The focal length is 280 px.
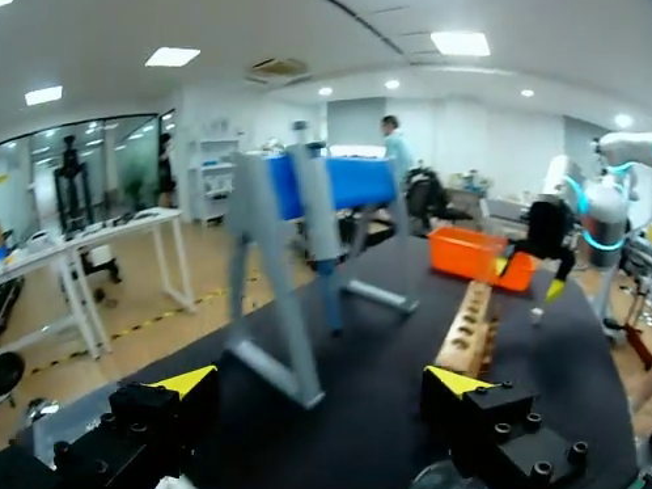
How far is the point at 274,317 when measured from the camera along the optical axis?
1.525 feet

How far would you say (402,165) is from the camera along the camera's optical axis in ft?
8.518

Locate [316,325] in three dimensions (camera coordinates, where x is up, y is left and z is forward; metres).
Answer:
(-0.134, 0.016, 0.446)

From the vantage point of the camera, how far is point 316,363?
0.357m

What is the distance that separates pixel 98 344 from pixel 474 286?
206.8cm

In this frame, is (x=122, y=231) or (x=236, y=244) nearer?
(x=236, y=244)

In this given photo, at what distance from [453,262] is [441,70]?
3.869 metres

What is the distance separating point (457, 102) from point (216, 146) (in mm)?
4482

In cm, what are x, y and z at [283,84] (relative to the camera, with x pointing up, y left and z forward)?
(299.4, 76.1, 453.2)

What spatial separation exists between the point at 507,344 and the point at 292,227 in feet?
11.898

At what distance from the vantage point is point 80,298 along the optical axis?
1.846 meters

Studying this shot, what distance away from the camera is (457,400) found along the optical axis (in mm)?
67

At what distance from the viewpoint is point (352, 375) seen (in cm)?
33.5

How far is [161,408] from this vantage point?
59 mm

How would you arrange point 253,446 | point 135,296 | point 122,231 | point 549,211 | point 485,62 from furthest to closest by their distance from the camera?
point 485,62
point 135,296
point 122,231
point 549,211
point 253,446

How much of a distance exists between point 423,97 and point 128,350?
5959mm

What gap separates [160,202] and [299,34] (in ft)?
13.122

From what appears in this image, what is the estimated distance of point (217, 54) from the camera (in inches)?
114.58

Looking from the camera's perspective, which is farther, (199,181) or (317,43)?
(199,181)

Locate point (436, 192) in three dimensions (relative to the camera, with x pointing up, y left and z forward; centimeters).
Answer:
(61.1, -125.2, 295.8)

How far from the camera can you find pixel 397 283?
0.608 metres

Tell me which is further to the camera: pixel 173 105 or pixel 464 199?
pixel 173 105

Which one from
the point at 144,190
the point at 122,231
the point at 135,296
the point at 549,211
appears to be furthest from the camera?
the point at 144,190
